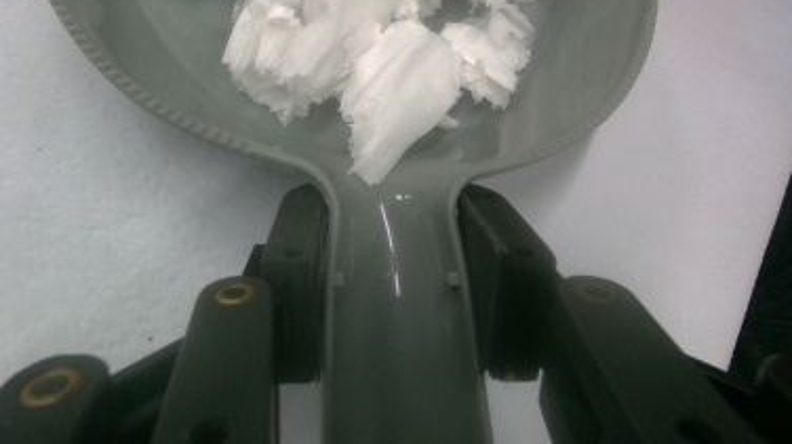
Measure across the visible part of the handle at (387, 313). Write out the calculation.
Actual span ≈ 2.5 cm
Edge pixels: (327, 313), (470, 313)
Span in the image = 470 - 327 = 143 px
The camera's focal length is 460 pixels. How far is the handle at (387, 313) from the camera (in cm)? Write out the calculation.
Depth = focal length · actual span / span in the image = 460 · 2.5 / 143 = 8.0 cm
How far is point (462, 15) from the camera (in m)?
0.136
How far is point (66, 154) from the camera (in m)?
0.125
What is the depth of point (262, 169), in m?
0.125
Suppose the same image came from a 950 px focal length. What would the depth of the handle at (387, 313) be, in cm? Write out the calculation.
Depth = focal length · actual span / span in the image = 950 · 2.5 / 143 = 16.6 cm
